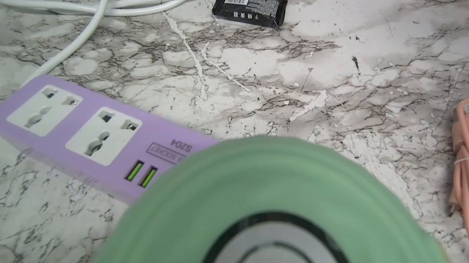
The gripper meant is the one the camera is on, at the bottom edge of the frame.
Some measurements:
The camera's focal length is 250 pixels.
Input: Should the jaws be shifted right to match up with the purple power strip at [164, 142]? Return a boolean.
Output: False
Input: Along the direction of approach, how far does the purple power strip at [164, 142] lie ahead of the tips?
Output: The axial distance from the jaws to the purple power strip at [164, 142] is 65 mm.
